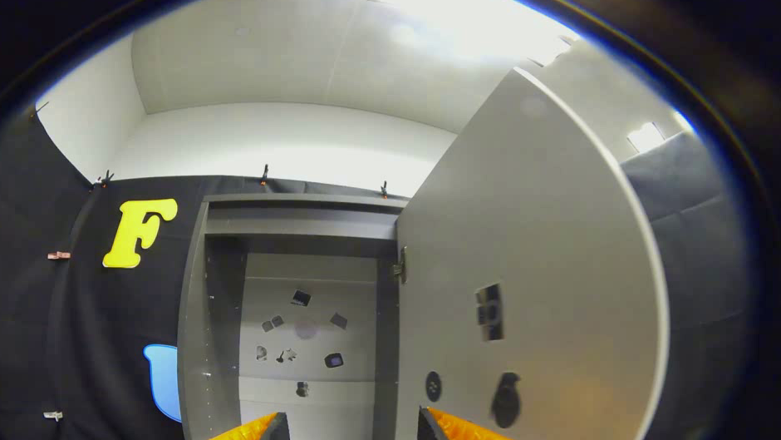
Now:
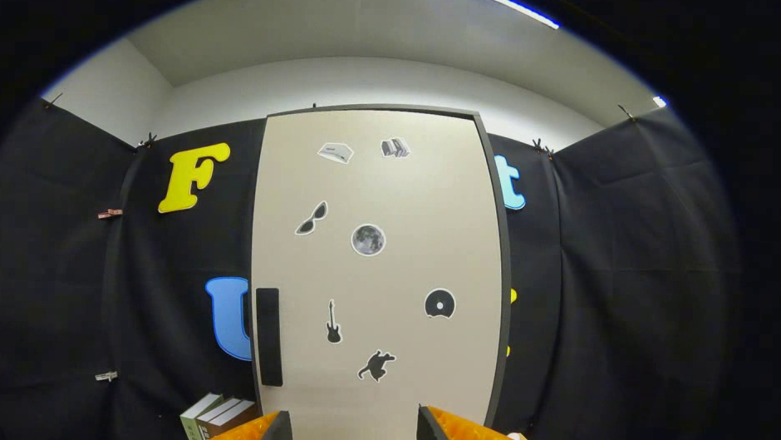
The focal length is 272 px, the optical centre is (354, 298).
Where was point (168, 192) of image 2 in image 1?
[113, 245]
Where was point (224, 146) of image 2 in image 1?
[173, 203]
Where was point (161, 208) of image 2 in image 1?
[106, 261]
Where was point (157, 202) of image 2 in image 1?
[103, 254]
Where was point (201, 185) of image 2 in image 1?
[145, 243]
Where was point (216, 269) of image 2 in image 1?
[153, 336]
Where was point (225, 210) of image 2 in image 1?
[167, 273]
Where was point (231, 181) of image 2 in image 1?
[173, 244]
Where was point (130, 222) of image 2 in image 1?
[76, 269]
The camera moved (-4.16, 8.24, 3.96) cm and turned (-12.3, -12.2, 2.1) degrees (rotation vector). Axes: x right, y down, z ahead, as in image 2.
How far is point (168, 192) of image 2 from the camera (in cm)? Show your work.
Same point in image 1: (113, 245)
Lens distortion: too large to triangulate
Depth by eye ~ 72.5 cm
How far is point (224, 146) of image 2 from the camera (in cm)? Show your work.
Same point in image 1: (173, 203)
Lens distortion: too large to triangulate
Depth by eye ~ 73.1 cm
